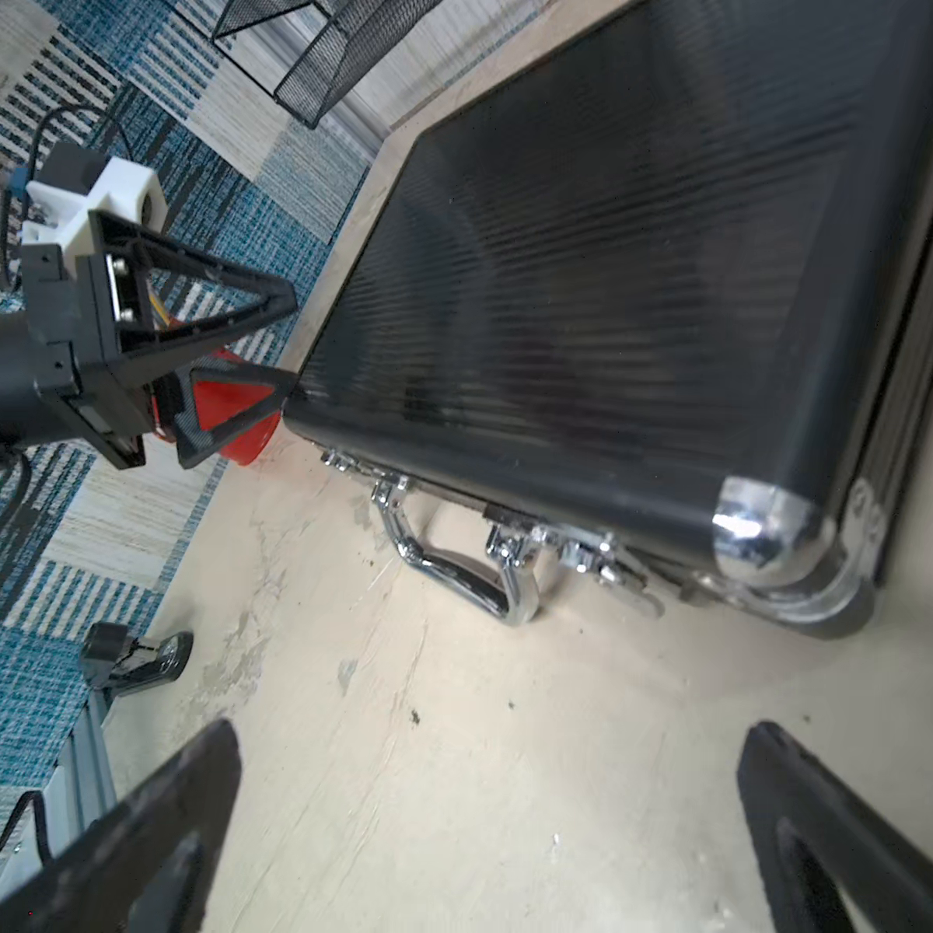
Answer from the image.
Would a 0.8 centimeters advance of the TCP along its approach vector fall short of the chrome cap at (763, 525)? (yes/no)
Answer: Yes
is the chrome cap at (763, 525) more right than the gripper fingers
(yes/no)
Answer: Yes
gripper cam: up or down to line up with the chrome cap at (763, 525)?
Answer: Shift up, then it points at the chrome cap at (763, 525).
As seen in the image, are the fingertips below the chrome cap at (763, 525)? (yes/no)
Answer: Yes.
